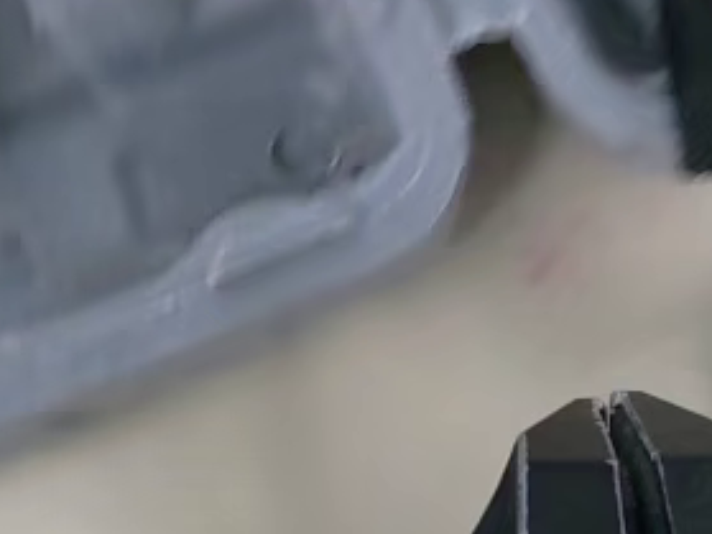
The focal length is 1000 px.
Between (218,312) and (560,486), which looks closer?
(560,486)

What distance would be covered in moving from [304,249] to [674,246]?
0.040 metres

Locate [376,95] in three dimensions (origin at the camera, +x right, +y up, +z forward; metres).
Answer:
(0.002, 0.018, 0.111)

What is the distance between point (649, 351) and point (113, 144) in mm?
64

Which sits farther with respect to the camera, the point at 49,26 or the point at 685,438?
the point at 49,26

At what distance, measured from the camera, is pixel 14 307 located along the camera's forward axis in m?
0.114

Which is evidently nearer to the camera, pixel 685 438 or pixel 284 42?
pixel 685 438

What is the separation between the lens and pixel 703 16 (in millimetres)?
101

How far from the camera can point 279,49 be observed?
0.378ft

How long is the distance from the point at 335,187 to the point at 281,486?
3.4cm

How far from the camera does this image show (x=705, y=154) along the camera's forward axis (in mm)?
96

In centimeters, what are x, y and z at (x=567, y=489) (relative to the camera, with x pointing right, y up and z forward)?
(1.5, -1.6, 7.0)

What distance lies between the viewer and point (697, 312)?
0.348ft

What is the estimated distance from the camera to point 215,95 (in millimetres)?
117

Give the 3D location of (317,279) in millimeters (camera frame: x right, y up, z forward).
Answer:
(-4, -1, 101)

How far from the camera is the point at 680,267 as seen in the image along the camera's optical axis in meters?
0.108

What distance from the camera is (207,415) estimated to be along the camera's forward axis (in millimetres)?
114

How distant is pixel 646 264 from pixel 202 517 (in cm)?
5.7

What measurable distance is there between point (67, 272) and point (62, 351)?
1.1 cm

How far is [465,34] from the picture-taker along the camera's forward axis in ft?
0.346

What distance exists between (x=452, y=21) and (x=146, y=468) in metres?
0.059
